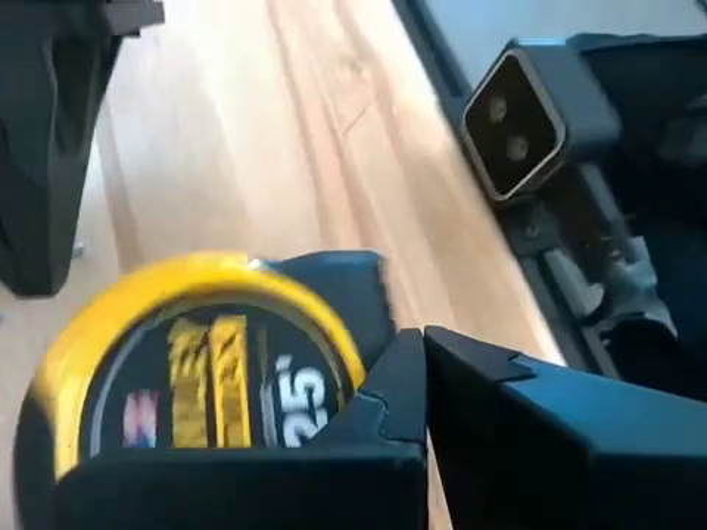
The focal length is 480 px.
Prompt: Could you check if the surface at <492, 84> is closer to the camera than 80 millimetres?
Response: no

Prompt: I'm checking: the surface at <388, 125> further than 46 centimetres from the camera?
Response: no

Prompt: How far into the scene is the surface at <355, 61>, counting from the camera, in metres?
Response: 0.21 metres

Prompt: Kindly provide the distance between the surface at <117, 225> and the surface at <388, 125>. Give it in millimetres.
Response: 111 millimetres

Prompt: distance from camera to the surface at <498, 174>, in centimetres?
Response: 18 centimetres

